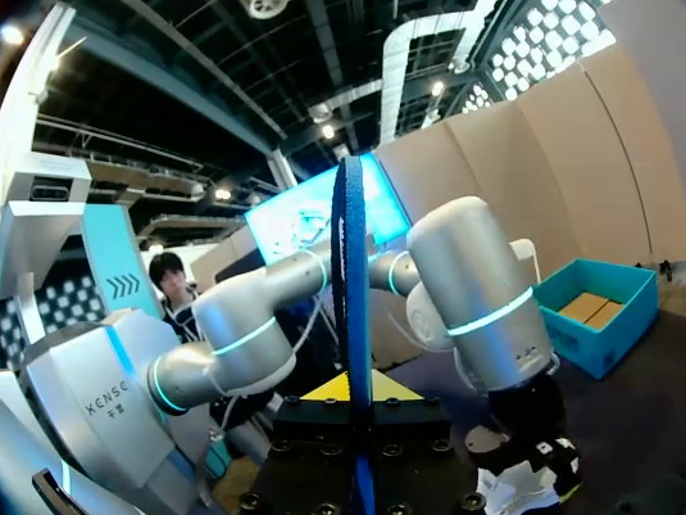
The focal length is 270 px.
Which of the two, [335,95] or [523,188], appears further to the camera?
[335,95]

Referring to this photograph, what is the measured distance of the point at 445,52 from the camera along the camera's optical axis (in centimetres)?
395.6

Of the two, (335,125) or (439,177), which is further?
(335,125)

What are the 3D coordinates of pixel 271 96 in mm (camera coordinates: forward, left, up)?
(4012, 1292, 2800)

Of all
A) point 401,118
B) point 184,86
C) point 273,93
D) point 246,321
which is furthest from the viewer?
point 401,118

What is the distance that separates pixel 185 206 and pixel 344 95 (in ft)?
13.268

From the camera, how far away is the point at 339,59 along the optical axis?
3.626 metres

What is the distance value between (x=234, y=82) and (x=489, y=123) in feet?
11.697

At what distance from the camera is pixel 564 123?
1418mm

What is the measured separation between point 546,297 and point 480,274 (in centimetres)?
75.2

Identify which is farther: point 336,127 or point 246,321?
point 336,127

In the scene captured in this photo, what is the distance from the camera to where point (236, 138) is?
432.3cm

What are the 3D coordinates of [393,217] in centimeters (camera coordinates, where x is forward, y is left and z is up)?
(193.1, -36.1, 29.2)

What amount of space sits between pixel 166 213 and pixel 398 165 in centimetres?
514.6

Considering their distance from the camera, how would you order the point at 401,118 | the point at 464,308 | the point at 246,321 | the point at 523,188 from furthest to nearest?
the point at 401,118 → the point at 523,188 → the point at 246,321 → the point at 464,308

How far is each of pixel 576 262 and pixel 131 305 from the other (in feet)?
9.771

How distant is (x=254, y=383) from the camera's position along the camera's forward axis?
1.214 ft

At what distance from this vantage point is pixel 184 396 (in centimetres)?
35.8

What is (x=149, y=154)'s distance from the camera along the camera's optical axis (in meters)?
3.371

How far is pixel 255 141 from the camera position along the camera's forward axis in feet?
14.703

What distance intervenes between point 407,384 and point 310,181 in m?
1.499

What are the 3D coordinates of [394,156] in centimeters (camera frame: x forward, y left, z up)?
(203.3, -39.9, 81.6)

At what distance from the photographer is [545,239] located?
1904mm
